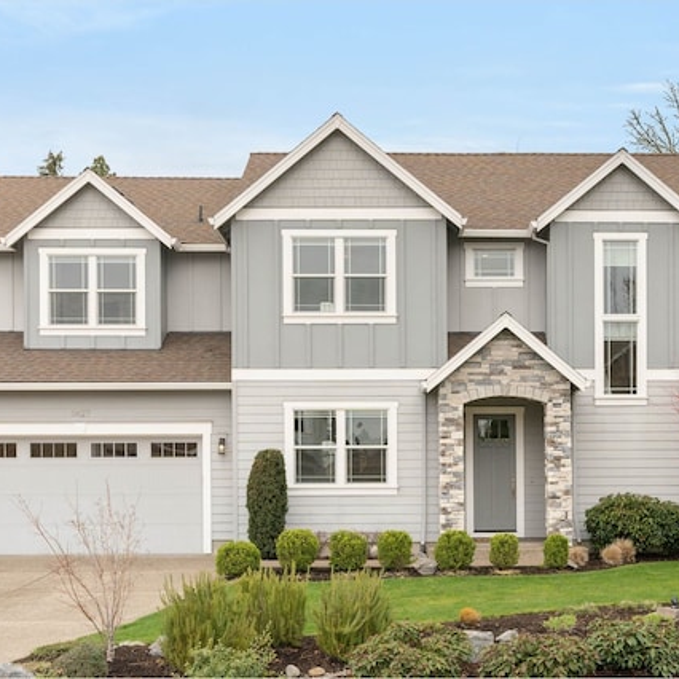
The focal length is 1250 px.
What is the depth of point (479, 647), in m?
11.55
